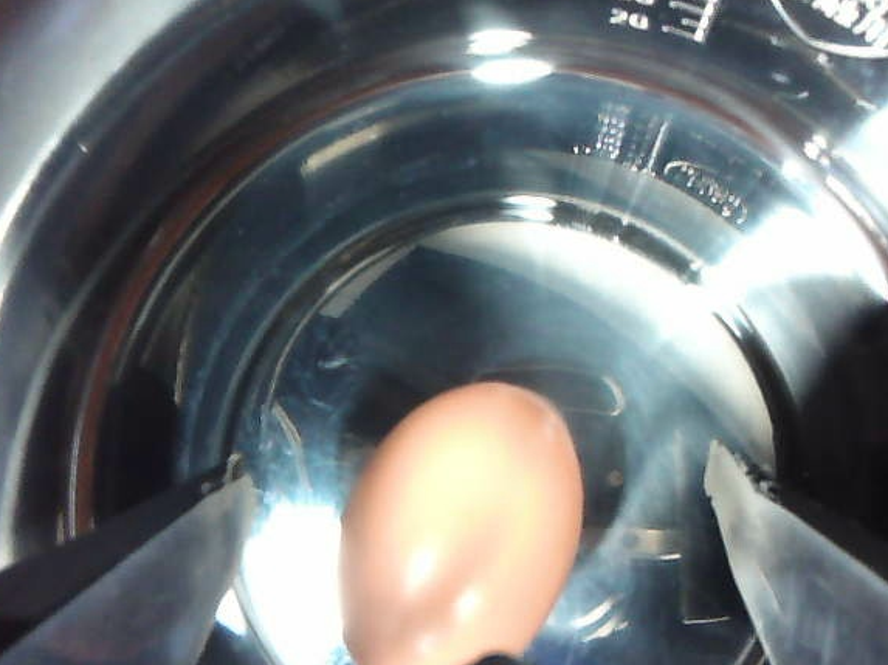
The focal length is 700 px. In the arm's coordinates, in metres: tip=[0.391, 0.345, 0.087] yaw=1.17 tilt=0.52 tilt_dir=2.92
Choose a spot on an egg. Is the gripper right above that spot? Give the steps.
Egg: pixel (461, 530)
Spot straight below the gripper: (486, 475)
Offset right in the picture ≈ -0.001 m
Offset up in the picture ≈ -0.007 m
Picture right, in the arm's axes = (cos(yaw), sin(yaw)) = (cos(1.17), sin(1.17)) = (0.390, 0.921)
Picture up, in the arm's axes = (-sin(yaw), cos(yaw)) = (-0.921, 0.390)
Move = offset right × picture right + offset up × picture up = -0.001 × (0.390, 0.921) + (-0.007) × (-0.921, 0.390) = (0.006, -0.004) m
New position = tip + move = (0.391, 0.345) + (0.006, -0.004) = (0.397, 0.341) m
Length of the move = √(0.006² + (-0.004)²) = 0.007 m
Lined up (within 0.02 m)? 0.007 < 0.02, so yes
